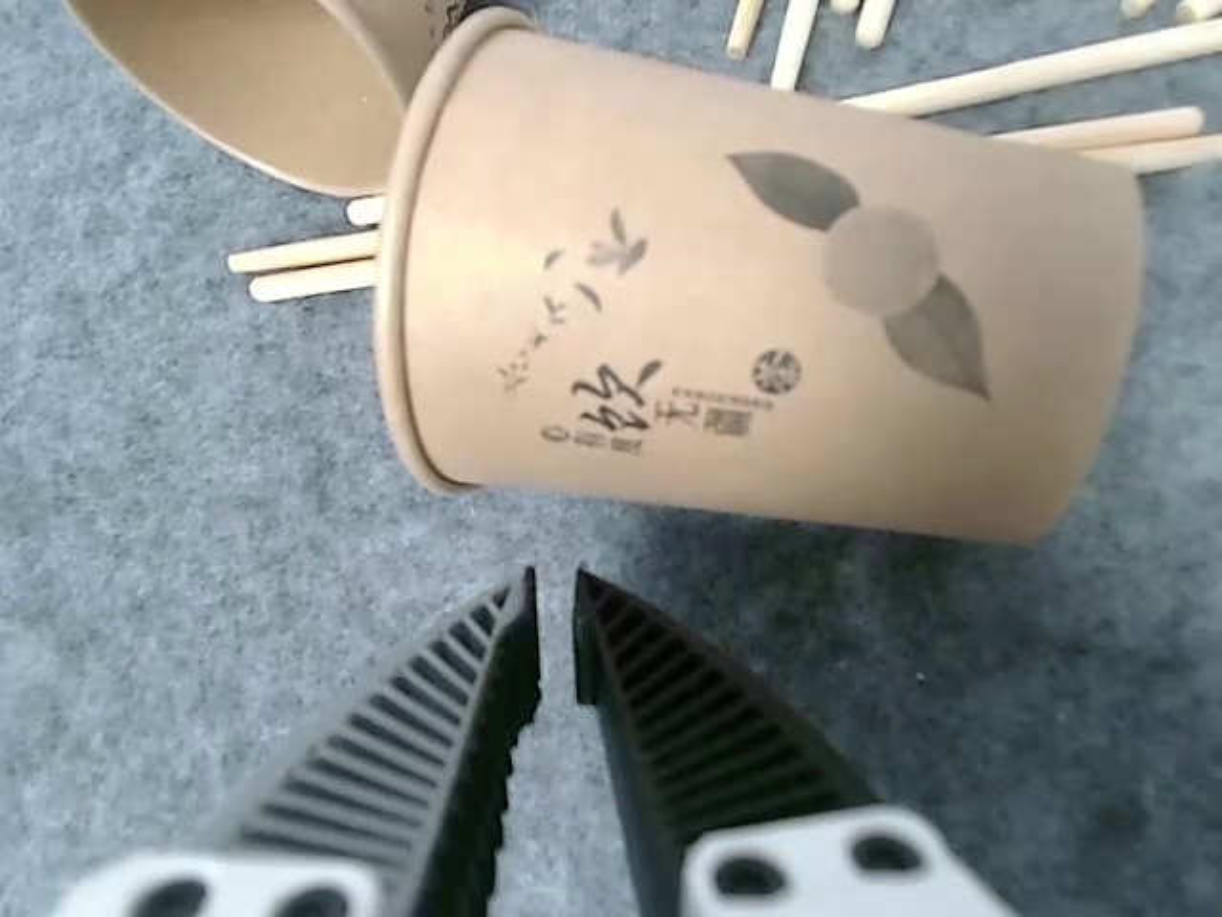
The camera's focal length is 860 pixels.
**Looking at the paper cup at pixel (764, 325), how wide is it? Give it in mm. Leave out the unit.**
49

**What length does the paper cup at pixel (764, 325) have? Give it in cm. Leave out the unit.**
8.0

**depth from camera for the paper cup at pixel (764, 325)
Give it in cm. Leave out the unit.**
9.1

